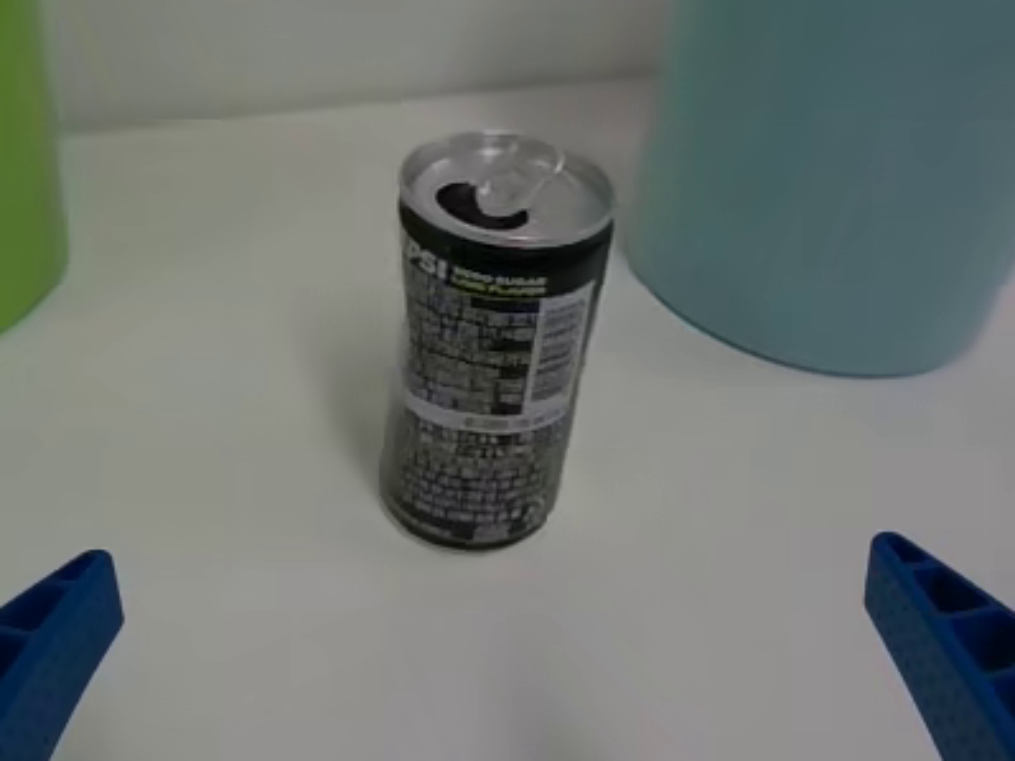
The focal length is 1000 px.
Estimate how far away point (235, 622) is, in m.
0.248
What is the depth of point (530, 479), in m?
0.265
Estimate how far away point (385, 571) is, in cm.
26.6
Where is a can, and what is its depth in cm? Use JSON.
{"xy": [504, 265], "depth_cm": 22.1}
